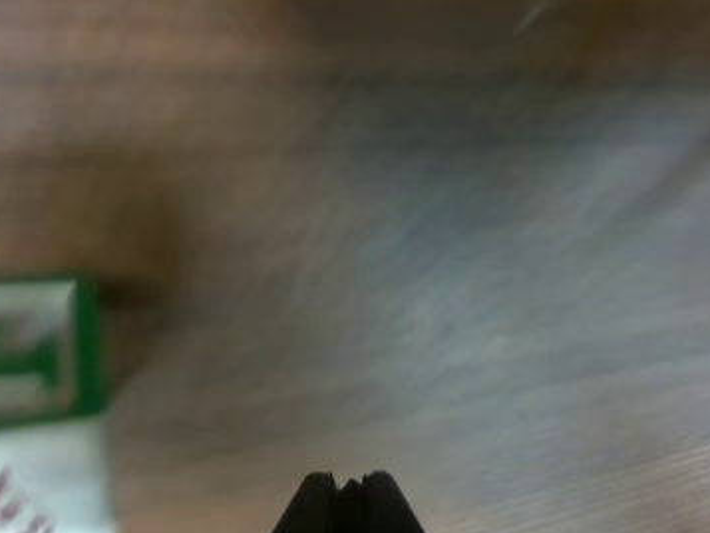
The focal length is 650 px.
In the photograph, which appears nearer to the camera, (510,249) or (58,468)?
(58,468)

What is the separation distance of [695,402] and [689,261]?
65mm

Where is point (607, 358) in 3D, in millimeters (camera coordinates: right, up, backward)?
(63, -23, -160)

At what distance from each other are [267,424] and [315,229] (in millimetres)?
45

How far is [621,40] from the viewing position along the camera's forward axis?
10.7 cm

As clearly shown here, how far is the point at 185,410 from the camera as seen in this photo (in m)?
0.118

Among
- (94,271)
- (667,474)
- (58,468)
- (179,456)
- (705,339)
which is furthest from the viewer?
(667,474)

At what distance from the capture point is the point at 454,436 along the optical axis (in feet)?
0.509

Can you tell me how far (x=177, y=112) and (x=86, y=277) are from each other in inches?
1.14

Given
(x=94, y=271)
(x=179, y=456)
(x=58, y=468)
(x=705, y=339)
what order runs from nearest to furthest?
(x=58, y=468) → (x=94, y=271) → (x=179, y=456) → (x=705, y=339)

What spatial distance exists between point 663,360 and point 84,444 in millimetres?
149

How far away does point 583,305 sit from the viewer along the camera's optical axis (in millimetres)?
144

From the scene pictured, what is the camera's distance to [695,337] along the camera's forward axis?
0.170 metres

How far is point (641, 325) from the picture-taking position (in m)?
0.157

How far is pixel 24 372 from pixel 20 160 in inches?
1.07

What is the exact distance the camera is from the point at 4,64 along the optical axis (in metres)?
0.076

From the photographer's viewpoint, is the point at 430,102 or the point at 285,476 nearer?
the point at 430,102

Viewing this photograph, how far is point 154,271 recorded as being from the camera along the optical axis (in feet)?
0.326

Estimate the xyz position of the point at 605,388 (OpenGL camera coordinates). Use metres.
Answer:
(0.066, -0.032, -0.168)

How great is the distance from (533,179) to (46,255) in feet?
0.268

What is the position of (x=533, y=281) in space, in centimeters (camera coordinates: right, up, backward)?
(3.7, -0.3, -13.3)

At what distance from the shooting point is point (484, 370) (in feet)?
0.473
